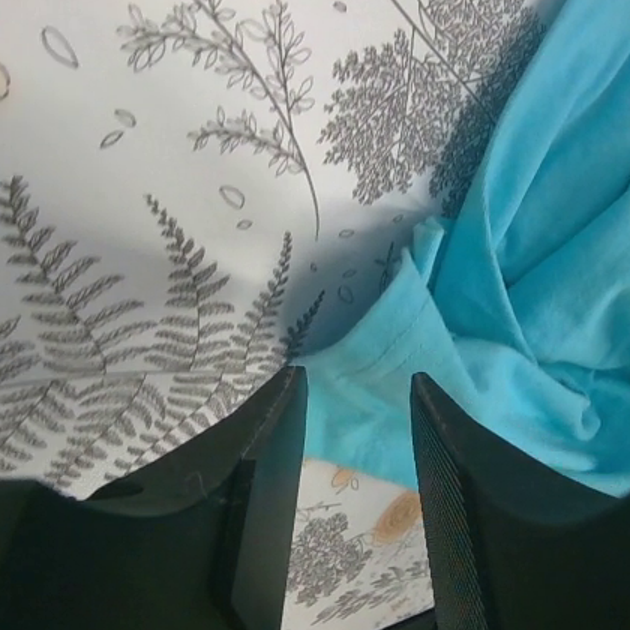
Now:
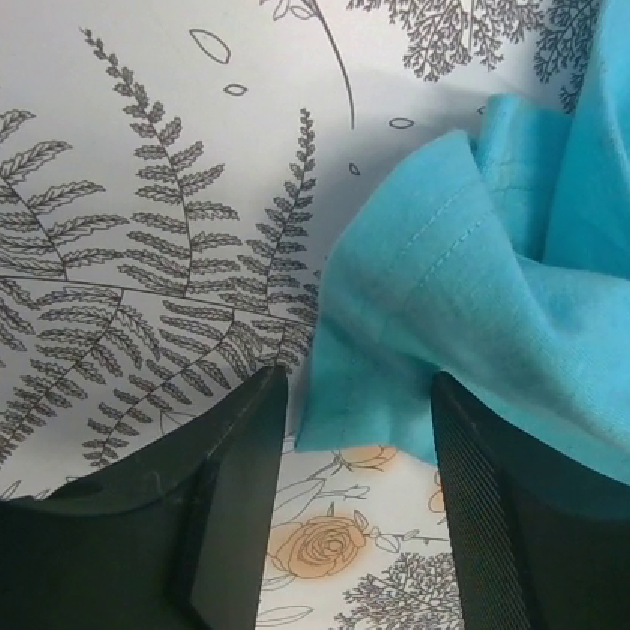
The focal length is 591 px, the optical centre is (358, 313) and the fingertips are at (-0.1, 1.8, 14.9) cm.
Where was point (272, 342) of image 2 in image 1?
[244, 392]
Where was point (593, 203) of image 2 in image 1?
[473, 287]
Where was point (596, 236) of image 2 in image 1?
[471, 306]
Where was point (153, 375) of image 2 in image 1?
[158, 431]
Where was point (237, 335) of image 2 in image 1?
[222, 391]
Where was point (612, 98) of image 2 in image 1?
[489, 226]
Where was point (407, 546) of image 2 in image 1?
[314, 514]
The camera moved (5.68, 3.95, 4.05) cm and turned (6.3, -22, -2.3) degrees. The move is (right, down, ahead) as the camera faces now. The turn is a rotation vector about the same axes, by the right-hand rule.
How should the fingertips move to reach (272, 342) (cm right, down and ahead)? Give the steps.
Match in image 1: (244, 392)
Lens distortion: small
Corrected for the turn = (244, 392) rotated by (-6.3, 22, 2.3) degrees = (469, 460)
Disparity in x = 469 - 272 = 197 px
Pixels from centre = 469 - 358 = 111 px
Depth = (focal length * move right - pixels from centre * move ahead) / disparity = (591 * 5.68 - 111 * 4.05) / 197 = (3356.88 - 449.55) / 197 = 2907.33 / 197 = 14.8 cm
Right of the camera = (x - centre x) * depth / focal length = (272 - 358) * 14.8 / 591 = -2.2 cm
Down from the camera = (y - centre y) * depth / focal length = (342 - 313) * 14.8 / 591 = 0.7 cm
From the fingertips = (right, down, depth) - fingertips = (-2.2, 0.7, 14.8) - (-0.1, 1.8, 14.9) = (-2.1, -1.1, -0.1) cm
Between the fingers? maybe
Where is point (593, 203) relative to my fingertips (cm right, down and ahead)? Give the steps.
Match in image 1: (473, 287)
Lens distortion: small
Corrected for the turn = (473, 287) rotated by (-6.3, 22, 2.3) degrees = (742, 365)
Disparity in y = 365 - 203 = 162 px
Pixels from centre = 365 - 313 = 52 px
Depth = (focal length * move down - pixels from centre * move ahead) / disparity = (591 * 3.95 - 52 * 4.05) / 162 = (2334.45 - 210.6) / 162 = 2123.85 / 162 = 13.1 cm
Right of the camera = (x - centre x) * depth / focal length = (593 - 358) * 13.1 / 591 = 5.2 cm
Down from the camera = (y - centre y) * depth / focal length = (203 - 313) * 13.1 / 591 = -2.4 cm
From the fingertips = (right, down, depth) - fingertips = (5.2, -2.4, 13.1) - (-0.1, 1.8, 14.9) = (5.3, -4.2, -1.8) cm
Between the fingers? no
